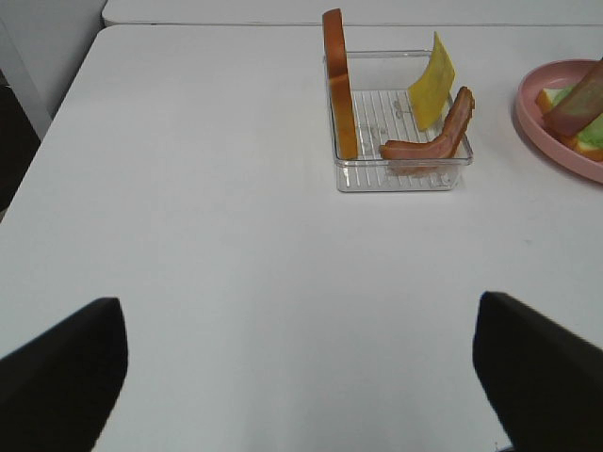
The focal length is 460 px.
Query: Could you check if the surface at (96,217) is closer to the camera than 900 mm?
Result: yes
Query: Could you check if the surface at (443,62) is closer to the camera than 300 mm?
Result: no
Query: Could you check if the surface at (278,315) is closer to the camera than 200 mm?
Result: no
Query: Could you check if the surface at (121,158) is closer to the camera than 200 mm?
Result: no
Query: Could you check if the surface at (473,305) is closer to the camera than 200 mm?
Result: no
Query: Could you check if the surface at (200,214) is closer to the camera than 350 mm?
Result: no
